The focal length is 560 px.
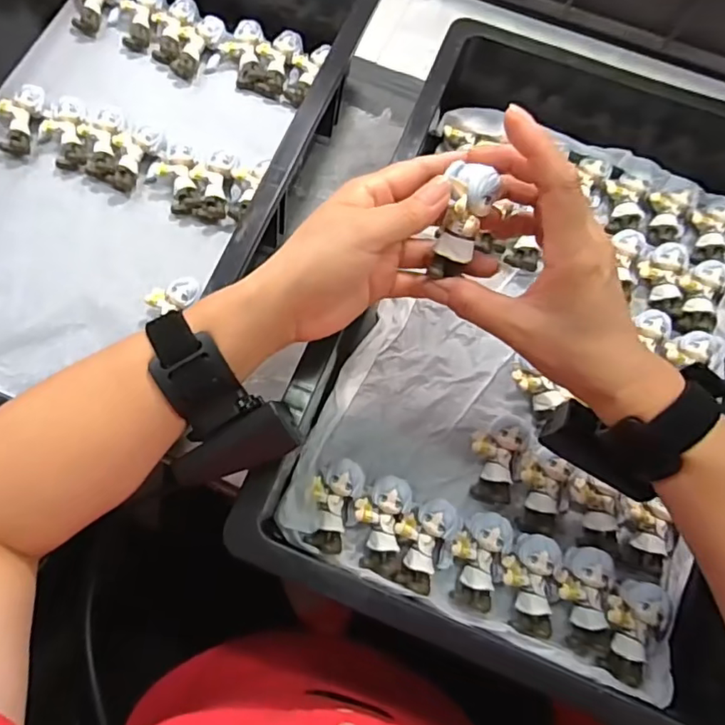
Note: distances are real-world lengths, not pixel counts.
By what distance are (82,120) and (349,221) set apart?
30.3cm

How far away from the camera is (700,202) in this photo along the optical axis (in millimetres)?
490

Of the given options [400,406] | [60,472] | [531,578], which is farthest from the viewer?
[400,406]

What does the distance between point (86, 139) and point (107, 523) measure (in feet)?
1.058

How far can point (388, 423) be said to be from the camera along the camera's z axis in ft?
1.352

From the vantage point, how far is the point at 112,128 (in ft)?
1.424

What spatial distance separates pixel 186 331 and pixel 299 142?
0.186 metres

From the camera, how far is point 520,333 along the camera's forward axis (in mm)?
302

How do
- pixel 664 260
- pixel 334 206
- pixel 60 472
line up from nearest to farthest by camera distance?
1. pixel 60 472
2. pixel 334 206
3. pixel 664 260

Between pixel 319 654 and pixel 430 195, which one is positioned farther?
pixel 319 654

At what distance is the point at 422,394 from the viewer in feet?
1.385

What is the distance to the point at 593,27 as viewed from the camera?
56.4 centimetres

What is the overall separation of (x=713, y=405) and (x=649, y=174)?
0.256 metres

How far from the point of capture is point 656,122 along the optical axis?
497 millimetres

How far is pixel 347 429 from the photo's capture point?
0.406m

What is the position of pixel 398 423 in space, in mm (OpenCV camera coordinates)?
(24, 45, 413)

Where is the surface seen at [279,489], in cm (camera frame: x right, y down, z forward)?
(-5.8, 8.7, 37.9)

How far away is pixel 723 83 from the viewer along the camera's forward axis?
22.67 inches

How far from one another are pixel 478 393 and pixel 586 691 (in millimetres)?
197

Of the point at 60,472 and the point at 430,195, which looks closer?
the point at 60,472

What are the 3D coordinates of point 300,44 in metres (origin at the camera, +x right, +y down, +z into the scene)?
(-0.057, -0.280, 0.491)

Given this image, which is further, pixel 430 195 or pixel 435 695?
pixel 435 695

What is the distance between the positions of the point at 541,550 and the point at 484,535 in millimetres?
36
